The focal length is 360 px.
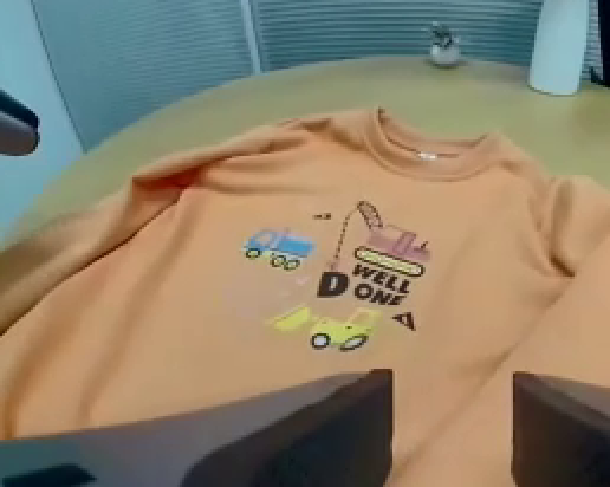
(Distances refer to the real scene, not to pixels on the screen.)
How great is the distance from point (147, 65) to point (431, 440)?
5.203ft

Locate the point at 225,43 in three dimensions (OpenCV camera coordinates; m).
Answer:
(-0.317, -0.682, 1.209)

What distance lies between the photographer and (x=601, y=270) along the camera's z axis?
170 mm

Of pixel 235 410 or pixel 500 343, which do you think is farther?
pixel 500 343

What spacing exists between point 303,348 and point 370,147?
9.01 inches

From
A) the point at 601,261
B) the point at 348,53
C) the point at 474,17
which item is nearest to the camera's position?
the point at 601,261

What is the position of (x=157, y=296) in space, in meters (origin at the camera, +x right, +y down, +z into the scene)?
(-0.113, 0.040, 0.286)

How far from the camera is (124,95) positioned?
4.891 ft

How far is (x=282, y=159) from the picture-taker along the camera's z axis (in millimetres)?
376

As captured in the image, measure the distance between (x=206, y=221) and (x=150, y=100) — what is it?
4.486 ft

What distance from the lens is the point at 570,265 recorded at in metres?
0.191

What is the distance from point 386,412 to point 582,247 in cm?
18.9

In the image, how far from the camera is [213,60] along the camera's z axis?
4.154ft

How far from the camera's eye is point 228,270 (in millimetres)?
292

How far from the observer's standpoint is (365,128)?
0.372m

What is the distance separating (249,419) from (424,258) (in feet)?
0.647

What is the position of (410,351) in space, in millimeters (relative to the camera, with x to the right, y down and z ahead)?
(57, 63, 197)

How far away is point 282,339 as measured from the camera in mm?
234

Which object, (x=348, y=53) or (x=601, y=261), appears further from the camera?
(x=348, y=53)

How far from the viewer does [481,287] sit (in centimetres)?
21.1

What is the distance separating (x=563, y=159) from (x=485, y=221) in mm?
178

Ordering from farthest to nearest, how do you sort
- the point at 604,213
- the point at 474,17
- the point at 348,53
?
the point at 348,53
the point at 474,17
the point at 604,213

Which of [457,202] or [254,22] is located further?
[254,22]
